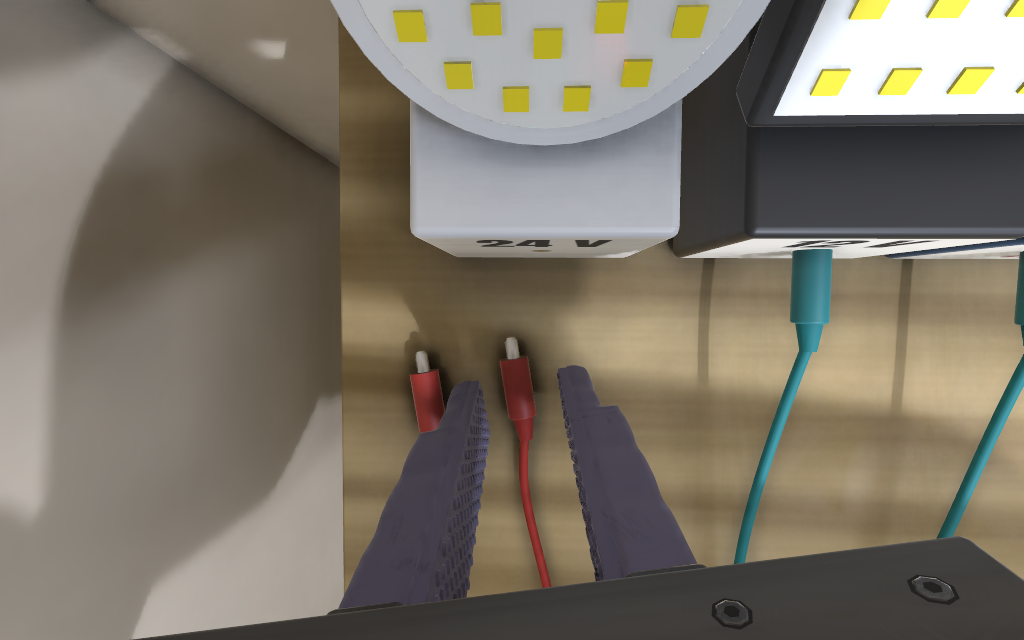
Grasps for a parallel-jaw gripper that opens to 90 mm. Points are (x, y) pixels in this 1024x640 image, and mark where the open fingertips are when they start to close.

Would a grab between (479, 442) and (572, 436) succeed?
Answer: Yes

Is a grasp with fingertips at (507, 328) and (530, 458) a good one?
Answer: No

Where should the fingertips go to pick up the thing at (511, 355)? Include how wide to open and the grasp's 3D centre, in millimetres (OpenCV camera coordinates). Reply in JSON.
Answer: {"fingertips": [[467, 427], [570, 440]], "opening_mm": 46, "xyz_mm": [3, 50, 226]}

